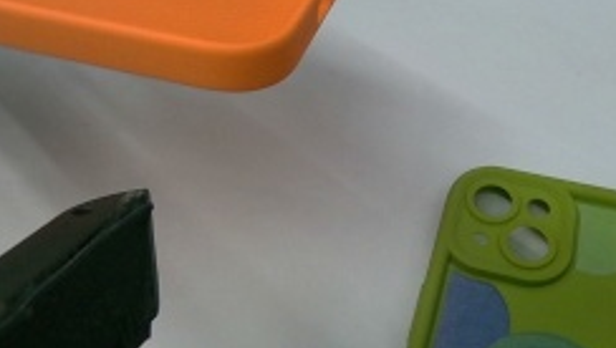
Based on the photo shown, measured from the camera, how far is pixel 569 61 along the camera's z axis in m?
0.221

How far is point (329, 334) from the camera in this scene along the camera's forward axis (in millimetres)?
167

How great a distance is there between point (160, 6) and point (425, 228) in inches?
4.19

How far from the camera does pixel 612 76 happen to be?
212 millimetres

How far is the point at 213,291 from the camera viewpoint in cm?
18.3

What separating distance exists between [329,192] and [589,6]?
6.09 inches

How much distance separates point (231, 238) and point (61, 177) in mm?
77

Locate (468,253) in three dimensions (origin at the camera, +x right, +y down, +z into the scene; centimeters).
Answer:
(4.9, 2.4, 16.2)

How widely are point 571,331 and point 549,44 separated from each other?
0.135 meters

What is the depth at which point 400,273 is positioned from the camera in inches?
6.91

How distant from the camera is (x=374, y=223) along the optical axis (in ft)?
0.618

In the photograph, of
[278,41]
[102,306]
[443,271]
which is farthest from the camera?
[443,271]

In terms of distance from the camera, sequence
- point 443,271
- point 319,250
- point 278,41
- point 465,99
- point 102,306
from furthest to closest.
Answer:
point 465,99
point 319,250
point 443,271
point 278,41
point 102,306

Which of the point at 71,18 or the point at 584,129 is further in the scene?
the point at 584,129

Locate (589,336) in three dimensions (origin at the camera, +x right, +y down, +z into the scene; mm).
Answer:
(77, 45, 143)

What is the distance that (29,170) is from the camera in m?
0.228

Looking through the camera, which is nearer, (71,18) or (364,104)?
(71,18)

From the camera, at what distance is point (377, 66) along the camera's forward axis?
0.235 m

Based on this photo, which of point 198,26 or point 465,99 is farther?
point 465,99

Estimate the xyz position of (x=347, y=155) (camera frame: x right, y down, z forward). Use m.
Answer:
(0.015, -0.007, 0.208)

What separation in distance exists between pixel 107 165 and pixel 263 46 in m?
0.129

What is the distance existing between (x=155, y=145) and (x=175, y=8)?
0.093m

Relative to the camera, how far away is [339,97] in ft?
0.746
